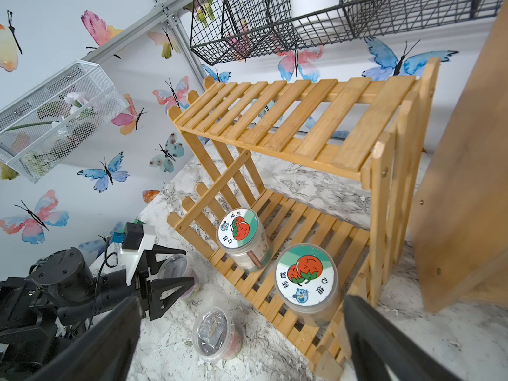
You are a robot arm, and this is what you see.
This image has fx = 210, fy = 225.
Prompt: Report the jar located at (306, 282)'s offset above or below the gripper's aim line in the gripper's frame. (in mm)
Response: down by 137

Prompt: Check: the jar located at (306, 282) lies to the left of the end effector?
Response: No.

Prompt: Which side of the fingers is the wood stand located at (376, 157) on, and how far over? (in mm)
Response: right by 83

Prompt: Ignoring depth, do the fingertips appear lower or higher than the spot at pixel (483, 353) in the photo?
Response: Higher.

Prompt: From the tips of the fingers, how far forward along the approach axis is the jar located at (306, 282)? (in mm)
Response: 136

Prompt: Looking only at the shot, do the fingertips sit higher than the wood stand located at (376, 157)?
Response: No.

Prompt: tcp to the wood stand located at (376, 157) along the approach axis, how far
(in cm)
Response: 6.1

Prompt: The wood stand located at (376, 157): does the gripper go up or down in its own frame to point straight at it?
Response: up

